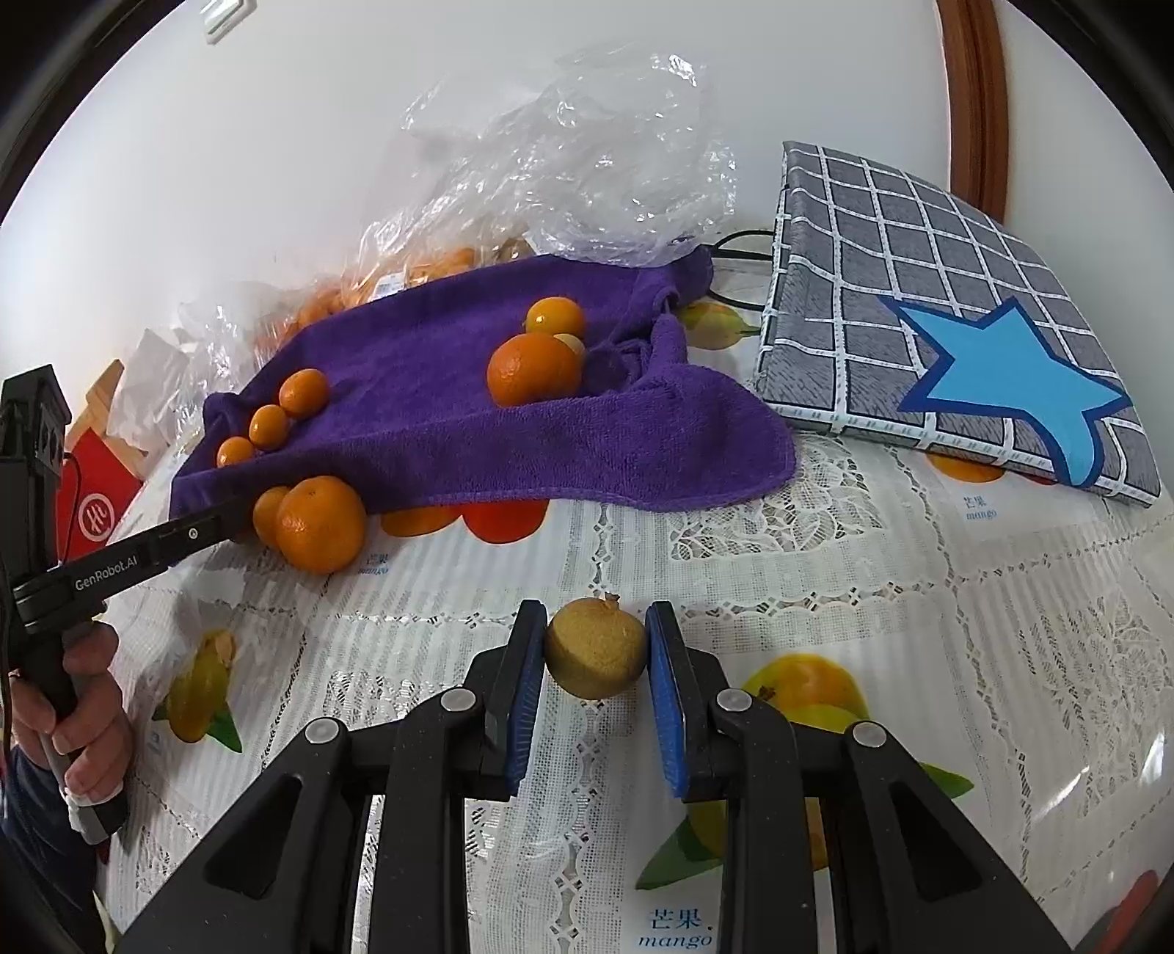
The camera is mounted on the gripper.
The yellowish fruit near (596, 647) from the tangerine near (320, 531), distance? No need to be exact. Reply in plain English. Answer: Approximately 12 cm.
Planning a pinch grasp: is the yellowish fruit near (596, 647) narrower than the 1 cm finger gap? (Y/N) Answer: N.
Tell me how far into the scene the tangerine near (320, 531) sits, measured from the camera. No need to be exact. Reply in plain English. Answer: Roughly 16 cm.
